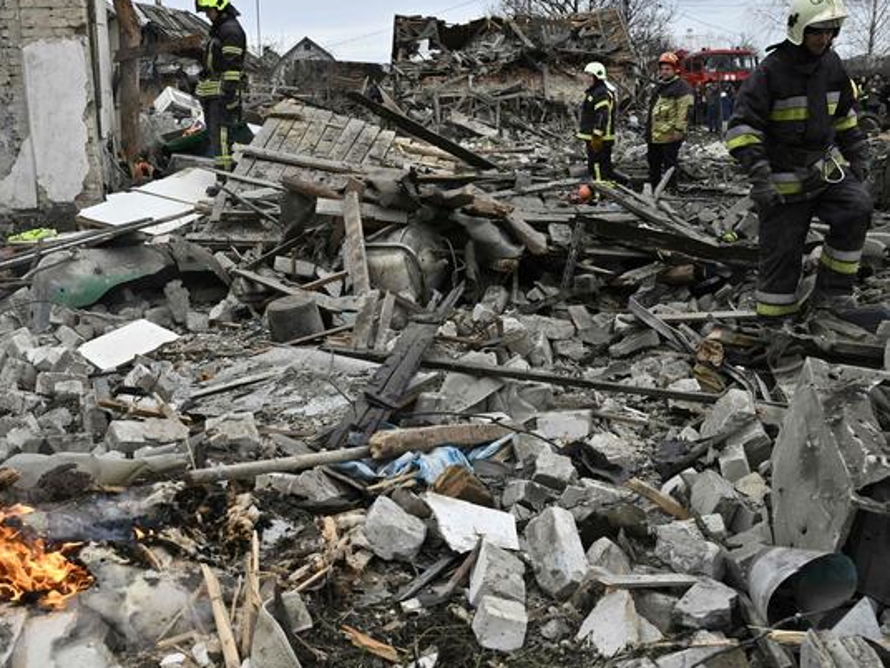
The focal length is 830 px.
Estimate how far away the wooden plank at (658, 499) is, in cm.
389.6
